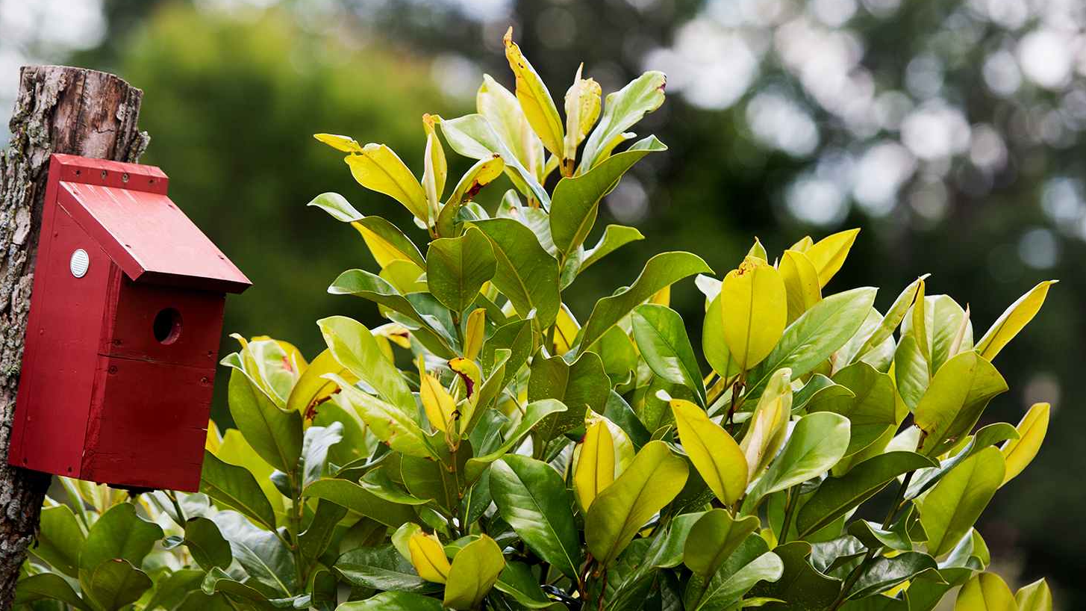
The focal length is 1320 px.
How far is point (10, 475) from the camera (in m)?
1.076
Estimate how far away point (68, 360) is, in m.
1.070
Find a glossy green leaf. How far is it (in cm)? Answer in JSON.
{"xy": [855, 487], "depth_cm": 93.0}
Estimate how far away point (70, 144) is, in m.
1.119
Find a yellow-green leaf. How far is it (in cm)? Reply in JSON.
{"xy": [534, 98], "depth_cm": 98.8}
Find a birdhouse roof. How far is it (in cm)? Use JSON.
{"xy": [140, 224], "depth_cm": 109.2}
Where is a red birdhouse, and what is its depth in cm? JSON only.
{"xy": [118, 332], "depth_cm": 105.8}
